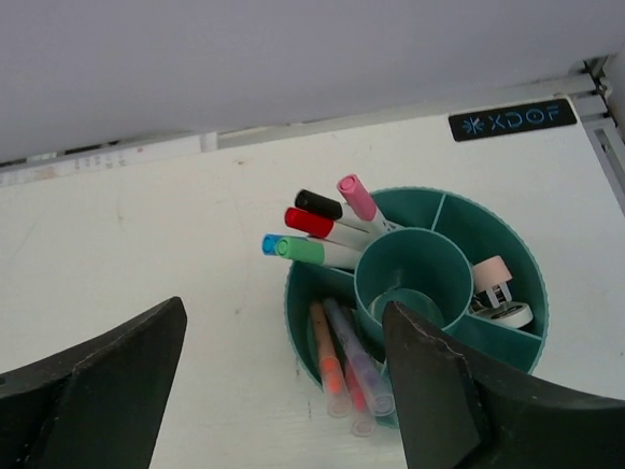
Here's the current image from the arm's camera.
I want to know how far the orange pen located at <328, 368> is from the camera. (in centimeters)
Approximately 23.3 cm.
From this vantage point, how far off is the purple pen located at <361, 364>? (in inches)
Approximately 8.7 in.
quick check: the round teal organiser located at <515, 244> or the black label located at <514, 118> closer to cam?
The round teal organiser.
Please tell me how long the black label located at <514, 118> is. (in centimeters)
Approximately 11.3 cm.
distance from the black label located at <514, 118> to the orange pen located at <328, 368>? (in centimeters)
Approximately 31.7 cm.
